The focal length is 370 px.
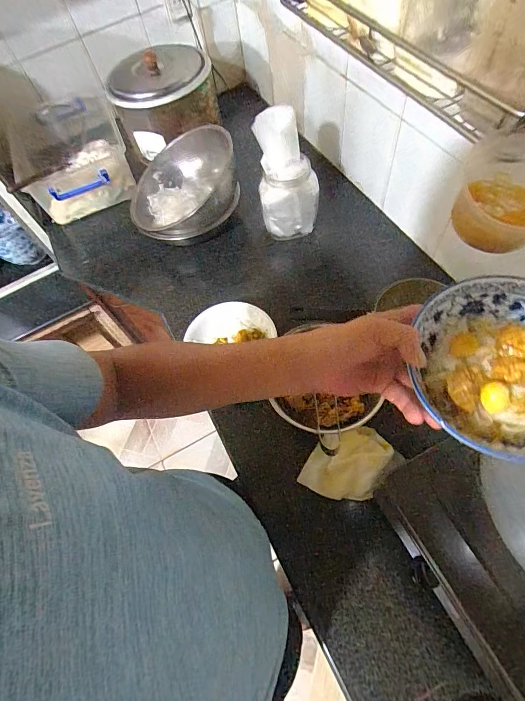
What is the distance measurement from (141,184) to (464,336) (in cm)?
102.4

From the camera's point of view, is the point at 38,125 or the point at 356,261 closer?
the point at 356,261

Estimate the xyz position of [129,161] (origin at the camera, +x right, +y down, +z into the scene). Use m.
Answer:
(-0.409, -0.583, 1.140)

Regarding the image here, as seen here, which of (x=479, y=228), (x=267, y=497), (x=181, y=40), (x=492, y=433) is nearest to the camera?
(x=492, y=433)

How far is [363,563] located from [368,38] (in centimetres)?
82.2

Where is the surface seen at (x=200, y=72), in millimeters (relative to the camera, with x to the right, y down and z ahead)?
(-158, -713, 951)

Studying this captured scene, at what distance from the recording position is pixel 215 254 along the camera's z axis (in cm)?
97.9

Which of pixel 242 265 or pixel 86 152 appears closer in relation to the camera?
pixel 242 265

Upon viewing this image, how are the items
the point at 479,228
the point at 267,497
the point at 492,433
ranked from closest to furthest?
the point at 492,433 → the point at 479,228 → the point at 267,497

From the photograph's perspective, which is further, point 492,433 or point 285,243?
point 285,243

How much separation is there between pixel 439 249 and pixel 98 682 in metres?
0.915

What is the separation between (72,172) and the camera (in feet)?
3.442

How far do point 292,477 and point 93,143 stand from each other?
1.132 metres

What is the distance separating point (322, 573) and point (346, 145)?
1.031 metres

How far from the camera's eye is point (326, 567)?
63.8cm

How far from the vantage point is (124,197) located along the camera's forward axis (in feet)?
3.690

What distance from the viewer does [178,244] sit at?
984 mm

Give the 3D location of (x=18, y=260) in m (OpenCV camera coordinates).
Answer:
(-0.774, -0.287, 1.174)

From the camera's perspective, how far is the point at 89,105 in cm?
116.5

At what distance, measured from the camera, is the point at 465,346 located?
1.219ft

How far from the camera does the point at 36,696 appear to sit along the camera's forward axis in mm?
160

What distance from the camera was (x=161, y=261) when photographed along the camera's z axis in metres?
1.007

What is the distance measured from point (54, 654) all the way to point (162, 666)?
0.241 ft
